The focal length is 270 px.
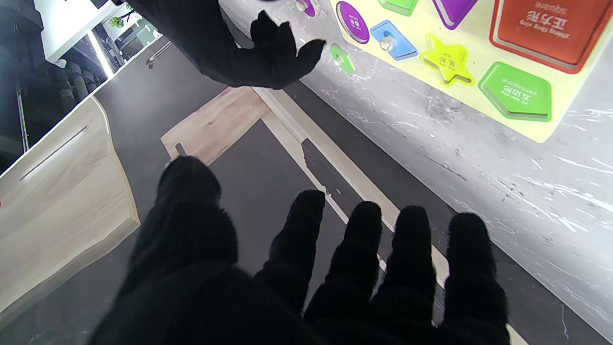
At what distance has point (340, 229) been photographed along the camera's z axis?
22.26 inches

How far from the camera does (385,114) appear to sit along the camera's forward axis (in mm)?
405

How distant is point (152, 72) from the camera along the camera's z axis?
0.95 metres

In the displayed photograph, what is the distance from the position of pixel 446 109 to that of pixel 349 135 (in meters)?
0.36

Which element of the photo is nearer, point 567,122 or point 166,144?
point 567,122

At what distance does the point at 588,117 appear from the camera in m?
0.15

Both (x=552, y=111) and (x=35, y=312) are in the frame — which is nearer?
(x=552, y=111)

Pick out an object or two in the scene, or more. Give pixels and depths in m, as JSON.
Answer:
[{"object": "orange square", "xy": [549, 26], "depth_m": 0.126}, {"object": "board", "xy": [481, 45], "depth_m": 0.166}]

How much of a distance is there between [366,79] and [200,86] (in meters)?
0.66

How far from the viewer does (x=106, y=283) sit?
72.1cm

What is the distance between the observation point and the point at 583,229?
224 mm

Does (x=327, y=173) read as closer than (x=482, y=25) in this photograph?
No

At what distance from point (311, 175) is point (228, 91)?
397 millimetres

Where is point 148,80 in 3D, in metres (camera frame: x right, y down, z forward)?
(-0.566, -0.329, 0.949)

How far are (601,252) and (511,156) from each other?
11.5 centimetres

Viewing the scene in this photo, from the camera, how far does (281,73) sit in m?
0.23

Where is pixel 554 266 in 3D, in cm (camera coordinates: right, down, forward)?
(31.1, 11.8, 32.8)

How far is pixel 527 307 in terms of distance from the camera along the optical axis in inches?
16.00
